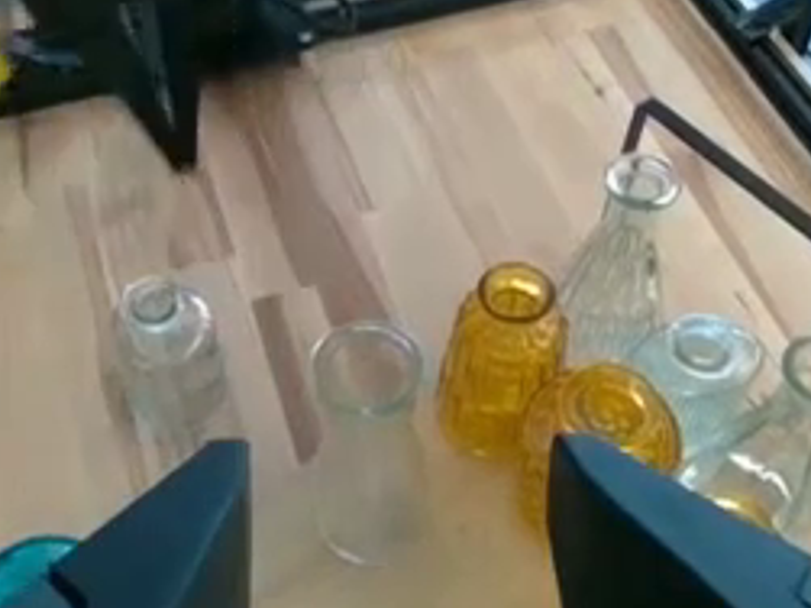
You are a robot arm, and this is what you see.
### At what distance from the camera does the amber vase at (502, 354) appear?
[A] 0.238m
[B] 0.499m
B

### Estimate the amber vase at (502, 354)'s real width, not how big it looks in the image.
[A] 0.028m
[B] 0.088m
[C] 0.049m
C

